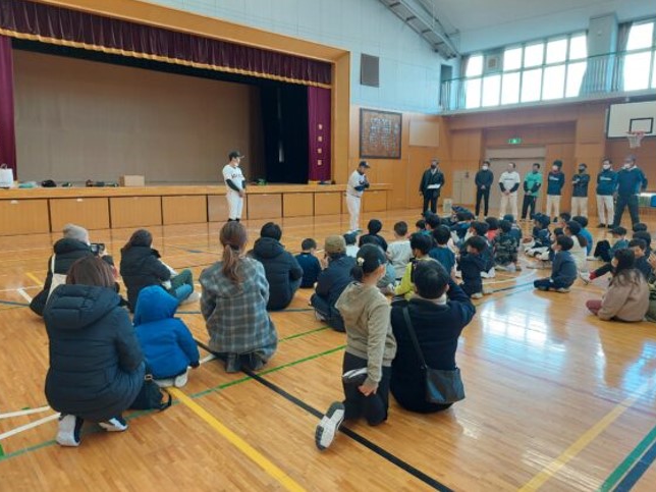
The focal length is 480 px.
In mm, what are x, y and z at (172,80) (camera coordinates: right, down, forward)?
(-4982, -5291, 15422)

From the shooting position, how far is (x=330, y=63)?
48.5 feet

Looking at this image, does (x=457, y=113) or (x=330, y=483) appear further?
(x=457, y=113)

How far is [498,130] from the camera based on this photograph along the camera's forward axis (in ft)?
57.4

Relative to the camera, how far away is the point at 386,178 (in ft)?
54.8

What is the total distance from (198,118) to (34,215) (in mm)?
7476

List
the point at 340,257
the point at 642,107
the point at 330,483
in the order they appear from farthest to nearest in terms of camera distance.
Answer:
1. the point at 642,107
2. the point at 340,257
3. the point at 330,483

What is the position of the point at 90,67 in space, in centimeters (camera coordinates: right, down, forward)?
(-680, -510, 1374)

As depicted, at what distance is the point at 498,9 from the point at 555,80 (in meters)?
3.01

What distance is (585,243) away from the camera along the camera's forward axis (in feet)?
20.7

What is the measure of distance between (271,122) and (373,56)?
399 cm

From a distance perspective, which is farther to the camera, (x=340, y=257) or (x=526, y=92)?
(x=526, y=92)

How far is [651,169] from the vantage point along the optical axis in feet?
45.6

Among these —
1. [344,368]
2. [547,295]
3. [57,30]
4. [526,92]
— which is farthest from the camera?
[526,92]

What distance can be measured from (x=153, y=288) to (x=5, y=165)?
8888 mm

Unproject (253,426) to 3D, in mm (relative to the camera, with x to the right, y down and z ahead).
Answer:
(-405, 975, 2602)

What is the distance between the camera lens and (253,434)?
252 cm

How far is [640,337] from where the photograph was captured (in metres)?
4.03

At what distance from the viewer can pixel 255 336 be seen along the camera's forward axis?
3248mm

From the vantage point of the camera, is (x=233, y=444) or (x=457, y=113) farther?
(x=457, y=113)

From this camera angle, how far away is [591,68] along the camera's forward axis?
14.7m

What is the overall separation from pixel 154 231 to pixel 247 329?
306 inches

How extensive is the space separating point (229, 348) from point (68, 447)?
110cm
